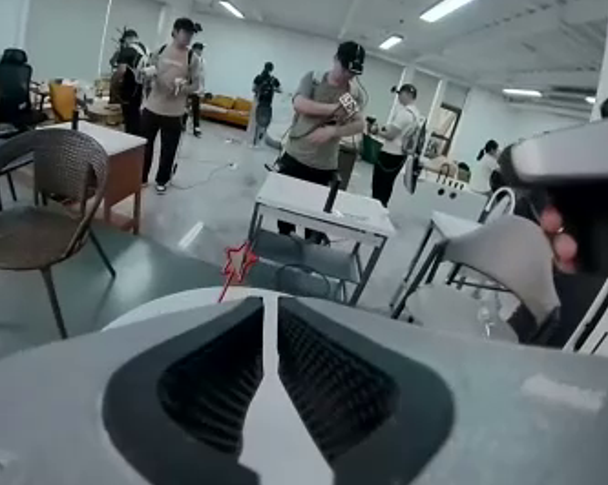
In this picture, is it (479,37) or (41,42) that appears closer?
(41,42)

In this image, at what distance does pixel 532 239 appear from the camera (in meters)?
0.99

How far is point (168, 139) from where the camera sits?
2.40m

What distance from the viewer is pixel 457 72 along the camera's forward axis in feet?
13.87

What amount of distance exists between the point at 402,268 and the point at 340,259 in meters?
1.19

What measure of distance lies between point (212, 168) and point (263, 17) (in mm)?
3099

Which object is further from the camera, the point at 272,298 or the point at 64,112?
the point at 64,112

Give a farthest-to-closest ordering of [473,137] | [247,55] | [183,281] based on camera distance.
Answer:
[473,137]
[247,55]
[183,281]

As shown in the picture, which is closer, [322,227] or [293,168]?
[322,227]

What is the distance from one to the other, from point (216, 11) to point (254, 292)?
5.64 metres

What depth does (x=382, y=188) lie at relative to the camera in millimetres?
3457

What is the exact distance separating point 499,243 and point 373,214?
0.63m

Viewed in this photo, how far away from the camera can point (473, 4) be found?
7.240 ft

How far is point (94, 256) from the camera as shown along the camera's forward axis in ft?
4.09

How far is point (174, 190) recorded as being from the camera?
2.69m

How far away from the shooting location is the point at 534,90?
3.86 metres

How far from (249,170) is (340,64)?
2.54m

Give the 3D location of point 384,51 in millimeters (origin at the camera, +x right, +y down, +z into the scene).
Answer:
(1587, -3428, 4204)

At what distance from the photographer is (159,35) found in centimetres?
421.0

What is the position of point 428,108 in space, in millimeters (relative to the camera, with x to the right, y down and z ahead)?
(2474, -2465, 4683)

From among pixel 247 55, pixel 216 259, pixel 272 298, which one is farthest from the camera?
pixel 247 55

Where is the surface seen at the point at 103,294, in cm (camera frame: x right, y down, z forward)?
(-88.8, 28.3, 110.2)

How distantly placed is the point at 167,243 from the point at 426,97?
5.08 m
